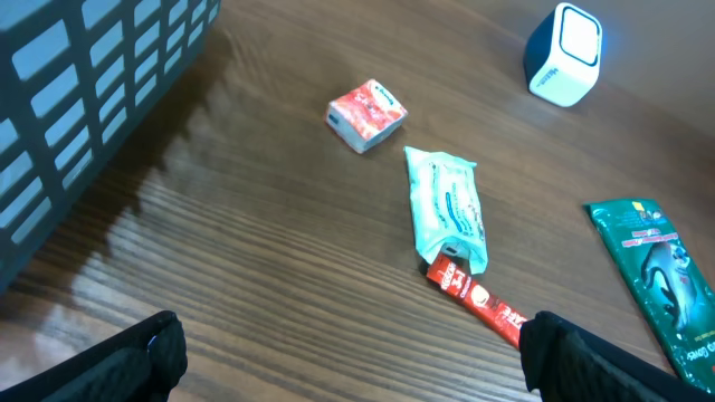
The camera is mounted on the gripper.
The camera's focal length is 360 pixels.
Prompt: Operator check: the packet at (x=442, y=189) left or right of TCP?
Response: Right

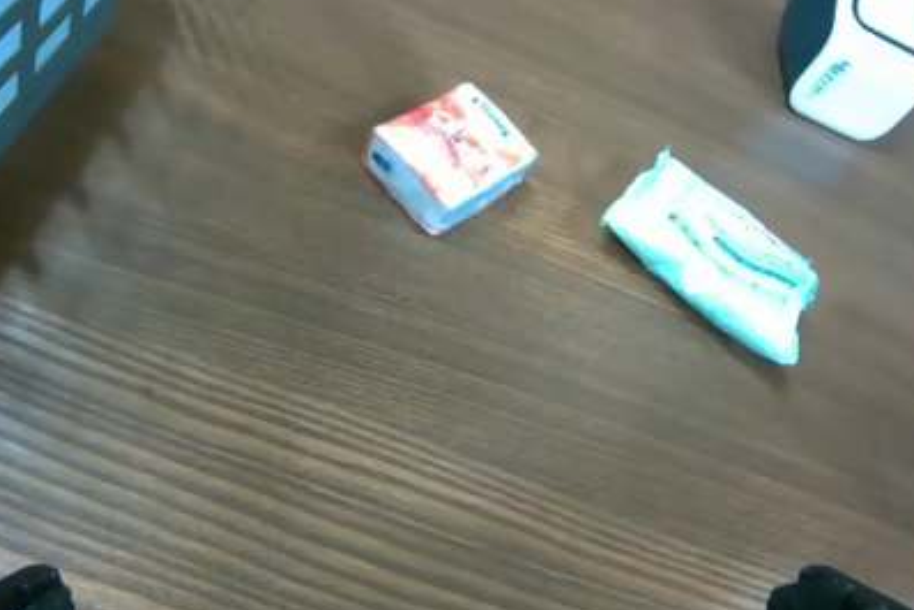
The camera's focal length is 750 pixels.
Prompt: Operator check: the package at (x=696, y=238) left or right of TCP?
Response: Right

